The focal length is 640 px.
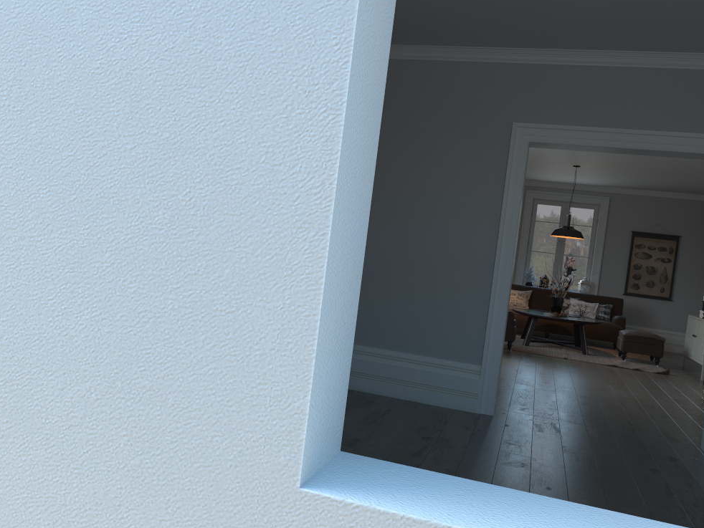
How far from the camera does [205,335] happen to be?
0.98 metres

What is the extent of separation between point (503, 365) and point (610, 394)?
1274 millimetres

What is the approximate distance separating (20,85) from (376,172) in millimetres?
4079

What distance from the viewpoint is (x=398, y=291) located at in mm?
5013

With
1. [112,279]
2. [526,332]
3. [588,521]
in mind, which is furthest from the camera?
[526,332]

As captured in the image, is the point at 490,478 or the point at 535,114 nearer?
the point at 490,478

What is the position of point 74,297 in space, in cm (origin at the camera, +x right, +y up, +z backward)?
(-46, -6, -105)

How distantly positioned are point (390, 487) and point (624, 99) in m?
4.32

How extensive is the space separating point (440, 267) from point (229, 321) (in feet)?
13.3

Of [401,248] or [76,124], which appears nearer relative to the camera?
[76,124]

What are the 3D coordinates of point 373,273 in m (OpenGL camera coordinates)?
(0.17, -0.07, -5.07)

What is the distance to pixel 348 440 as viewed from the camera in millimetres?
3724

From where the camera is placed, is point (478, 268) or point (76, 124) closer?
point (76, 124)

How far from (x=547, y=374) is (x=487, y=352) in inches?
101

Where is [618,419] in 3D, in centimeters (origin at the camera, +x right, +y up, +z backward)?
(217, -127, -518)

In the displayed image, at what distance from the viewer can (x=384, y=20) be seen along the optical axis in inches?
41.6

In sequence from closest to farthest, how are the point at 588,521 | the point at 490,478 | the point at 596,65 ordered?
the point at 588,521
the point at 490,478
the point at 596,65

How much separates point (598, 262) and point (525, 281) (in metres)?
1.29

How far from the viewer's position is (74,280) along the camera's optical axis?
1053 millimetres

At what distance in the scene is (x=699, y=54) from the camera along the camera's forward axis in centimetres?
436

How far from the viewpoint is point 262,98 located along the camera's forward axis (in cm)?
96

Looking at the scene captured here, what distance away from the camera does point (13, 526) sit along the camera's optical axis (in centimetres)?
108

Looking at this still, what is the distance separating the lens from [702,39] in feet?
13.4
